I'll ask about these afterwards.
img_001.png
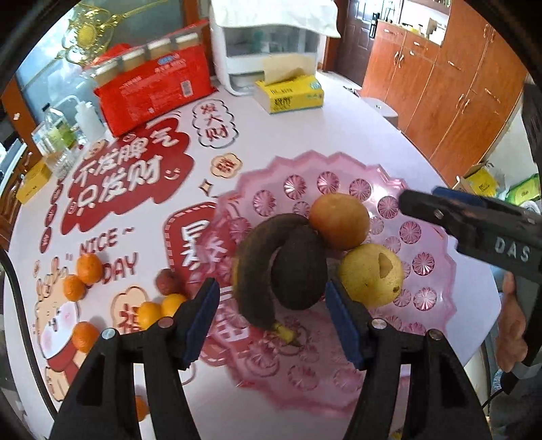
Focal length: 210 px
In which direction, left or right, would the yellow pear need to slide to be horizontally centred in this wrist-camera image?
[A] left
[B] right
A
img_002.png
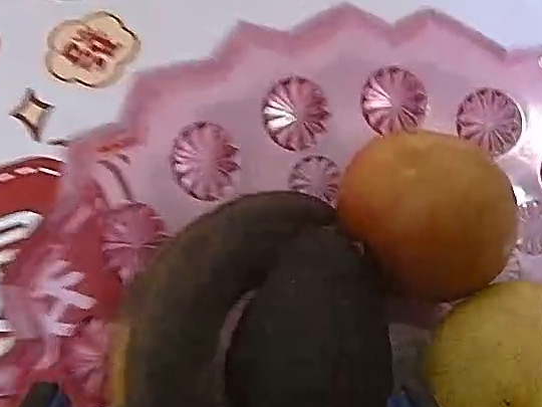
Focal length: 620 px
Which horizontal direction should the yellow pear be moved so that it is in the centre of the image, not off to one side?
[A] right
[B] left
B
